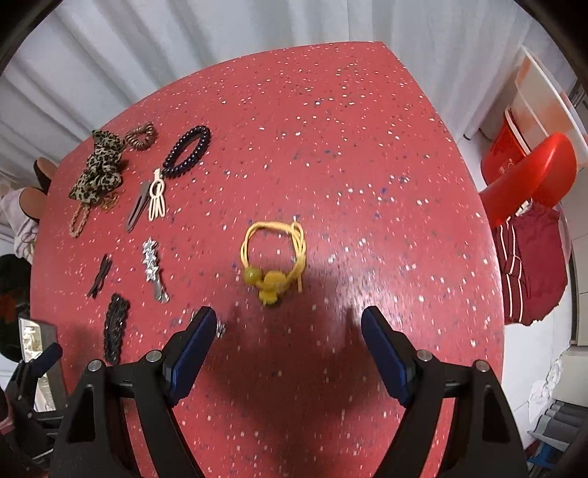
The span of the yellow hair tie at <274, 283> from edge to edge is 4.6 cm.
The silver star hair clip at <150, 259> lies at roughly 17.4 cm from the camera.
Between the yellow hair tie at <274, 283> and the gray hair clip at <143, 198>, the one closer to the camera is the yellow hair tie.
